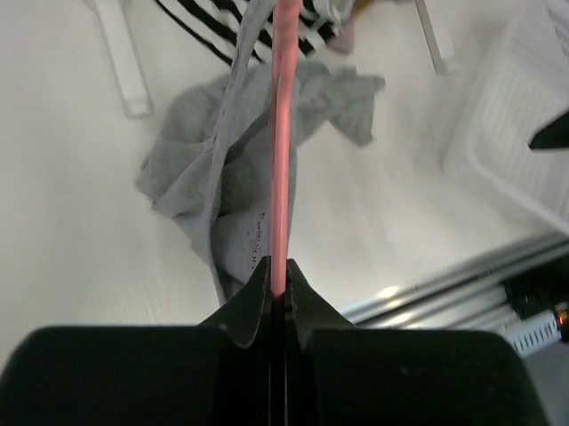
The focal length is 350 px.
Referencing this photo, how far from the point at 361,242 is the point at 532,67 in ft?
1.55

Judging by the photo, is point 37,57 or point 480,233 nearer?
point 37,57

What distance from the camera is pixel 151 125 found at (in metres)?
0.46

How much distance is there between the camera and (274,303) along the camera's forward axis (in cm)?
9.3

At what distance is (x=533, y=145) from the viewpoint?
0.24 metres

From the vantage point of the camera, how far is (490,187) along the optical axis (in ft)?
1.60

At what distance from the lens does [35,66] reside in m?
0.44

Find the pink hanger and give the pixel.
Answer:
(282, 133)

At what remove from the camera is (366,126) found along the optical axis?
21.07 inches

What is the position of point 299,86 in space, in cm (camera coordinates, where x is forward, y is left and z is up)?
(49.1, -1.9, 18.5)

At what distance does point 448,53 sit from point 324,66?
23.8 cm

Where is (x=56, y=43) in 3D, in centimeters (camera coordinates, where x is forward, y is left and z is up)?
(44.7, 29.9, 22.6)

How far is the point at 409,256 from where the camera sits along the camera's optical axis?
1.703ft

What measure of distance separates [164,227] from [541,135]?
39.6cm

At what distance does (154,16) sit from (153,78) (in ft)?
0.31

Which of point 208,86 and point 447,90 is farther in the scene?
point 447,90

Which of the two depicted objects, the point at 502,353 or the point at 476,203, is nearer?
the point at 502,353

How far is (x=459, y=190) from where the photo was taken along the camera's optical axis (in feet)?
1.84
